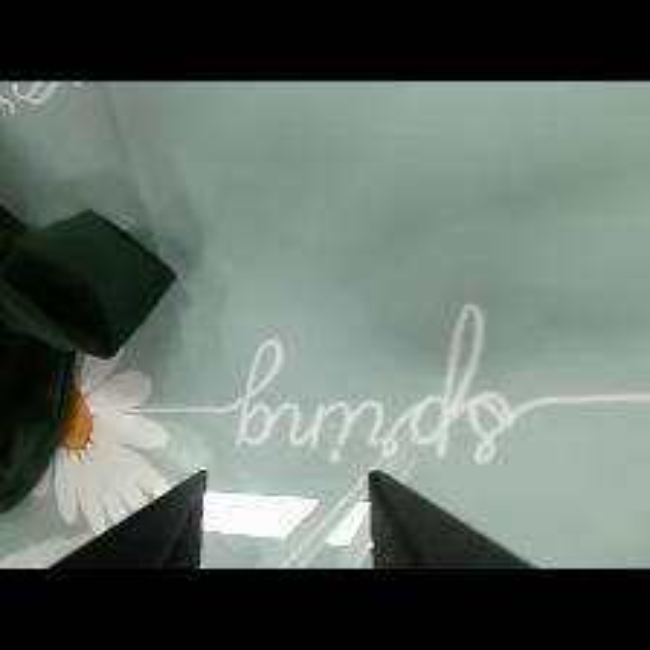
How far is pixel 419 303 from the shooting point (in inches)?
7.44

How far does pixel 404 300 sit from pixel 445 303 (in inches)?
0.47

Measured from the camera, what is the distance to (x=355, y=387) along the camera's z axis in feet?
0.689

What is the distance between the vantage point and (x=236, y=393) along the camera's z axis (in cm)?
23.8

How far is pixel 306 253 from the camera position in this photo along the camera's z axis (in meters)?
0.202

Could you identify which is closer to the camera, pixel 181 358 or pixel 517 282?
pixel 517 282

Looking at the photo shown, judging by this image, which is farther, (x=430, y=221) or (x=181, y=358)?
(x=181, y=358)

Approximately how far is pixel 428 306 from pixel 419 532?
2.64 inches

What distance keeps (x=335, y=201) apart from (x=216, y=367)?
0.256 ft

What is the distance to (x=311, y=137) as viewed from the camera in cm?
18.8

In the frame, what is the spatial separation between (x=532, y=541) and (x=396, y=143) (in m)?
0.121

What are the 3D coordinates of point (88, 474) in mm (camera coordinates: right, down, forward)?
(-88, 52, 303)

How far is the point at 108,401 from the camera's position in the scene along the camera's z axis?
0.909 ft

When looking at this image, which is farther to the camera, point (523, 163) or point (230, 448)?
point (230, 448)

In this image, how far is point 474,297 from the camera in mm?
180

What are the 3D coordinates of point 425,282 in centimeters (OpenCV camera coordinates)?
(4.0, -2.2, 18.6)

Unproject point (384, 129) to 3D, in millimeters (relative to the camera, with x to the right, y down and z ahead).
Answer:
(27, -62, 176)

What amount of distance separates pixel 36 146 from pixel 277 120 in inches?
4.07

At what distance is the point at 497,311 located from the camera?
17.8 centimetres

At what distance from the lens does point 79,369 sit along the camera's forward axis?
11.00 inches

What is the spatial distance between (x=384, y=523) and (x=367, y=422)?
0.145 ft
